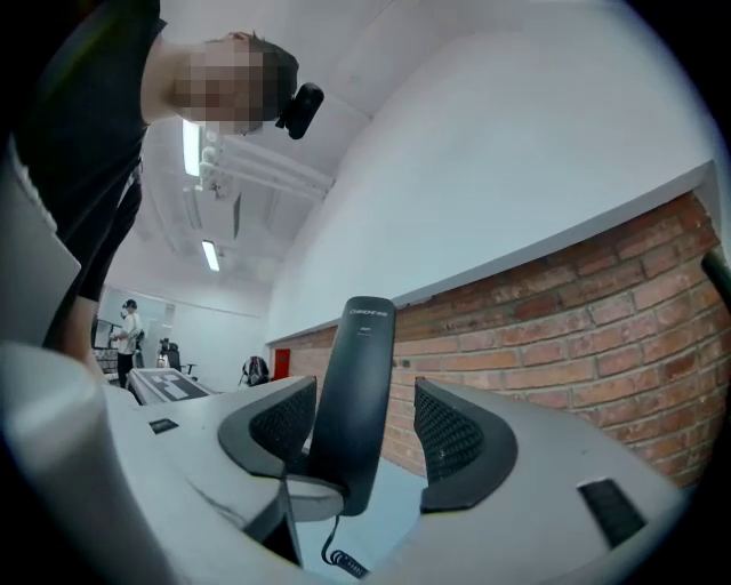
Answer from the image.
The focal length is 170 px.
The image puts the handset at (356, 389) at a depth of five inches.
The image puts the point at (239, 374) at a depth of one hundred thirty-six inches.
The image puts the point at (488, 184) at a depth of fourteen inches.
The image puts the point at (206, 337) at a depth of one hundred thirty-one inches.
